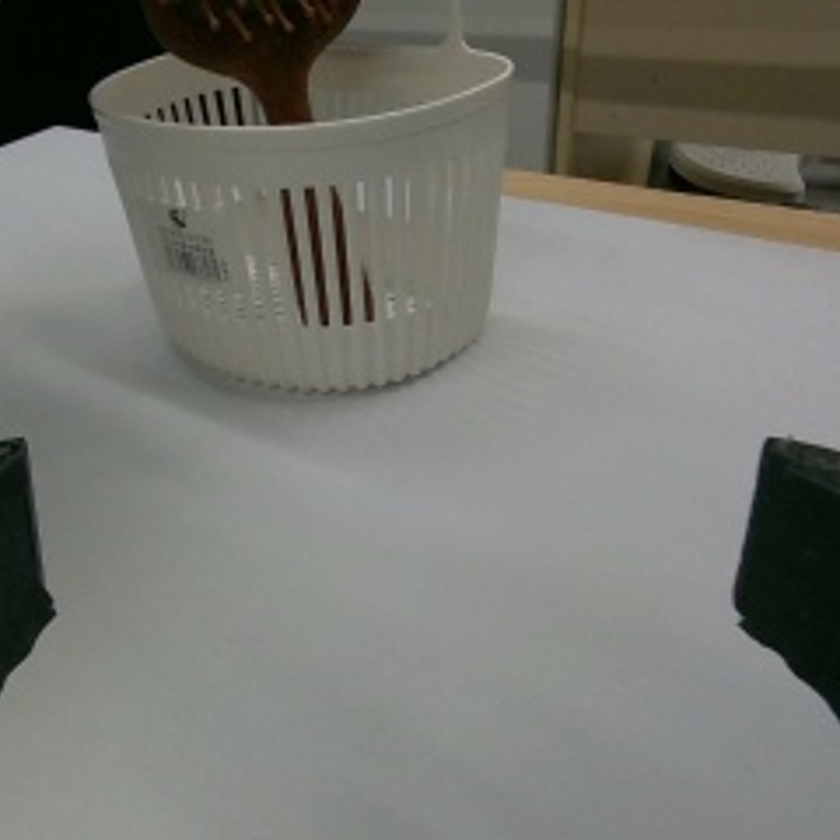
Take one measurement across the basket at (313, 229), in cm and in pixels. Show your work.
True size ≈ 13.5 cm
Opposite edges: (134, 236), (500, 197)
Apparent size = √((500 − 134)² + (236 − 197)²) = 368 px
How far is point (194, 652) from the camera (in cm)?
20.0
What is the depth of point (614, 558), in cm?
21.1
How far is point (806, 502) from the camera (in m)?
0.083
